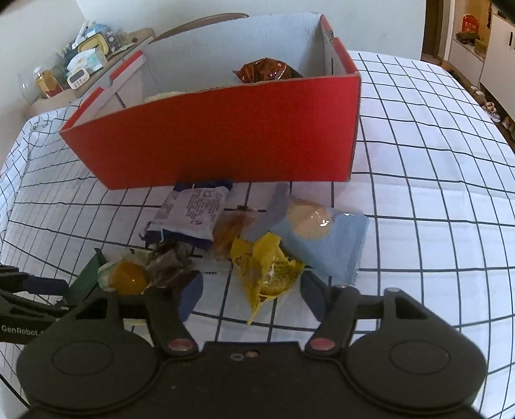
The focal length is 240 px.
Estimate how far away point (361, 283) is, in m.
0.16
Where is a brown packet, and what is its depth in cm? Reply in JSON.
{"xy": [265, 71], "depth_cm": 24.5}
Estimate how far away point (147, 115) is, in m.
0.15
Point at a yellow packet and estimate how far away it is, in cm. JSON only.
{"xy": [265, 267], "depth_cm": 14.3}
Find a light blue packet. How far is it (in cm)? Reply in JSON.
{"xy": [322, 238], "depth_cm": 17.1}
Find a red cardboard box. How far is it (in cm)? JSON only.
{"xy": [225, 135], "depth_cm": 17.1}
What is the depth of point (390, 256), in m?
0.17
